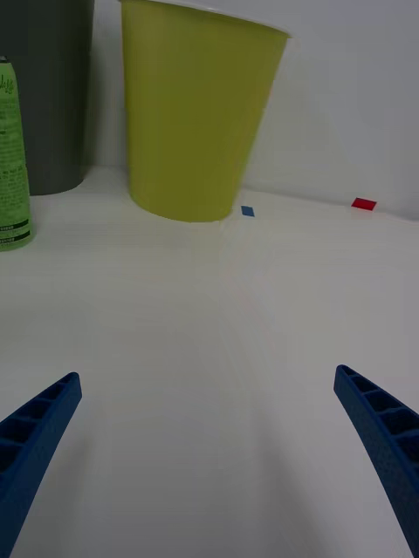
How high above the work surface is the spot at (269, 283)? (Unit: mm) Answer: 0 mm.
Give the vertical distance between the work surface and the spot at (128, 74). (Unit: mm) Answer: 158 mm.
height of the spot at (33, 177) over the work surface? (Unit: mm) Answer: 26 mm.
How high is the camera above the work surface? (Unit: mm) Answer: 195 mm.
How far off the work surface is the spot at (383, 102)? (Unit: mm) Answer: 178 mm.
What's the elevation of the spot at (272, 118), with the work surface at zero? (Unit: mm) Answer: 123 mm.
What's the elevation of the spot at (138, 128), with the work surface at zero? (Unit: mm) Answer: 103 mm.
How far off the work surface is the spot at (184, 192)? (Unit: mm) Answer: 40 mm.
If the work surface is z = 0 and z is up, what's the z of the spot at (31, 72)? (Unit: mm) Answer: 144 mm.
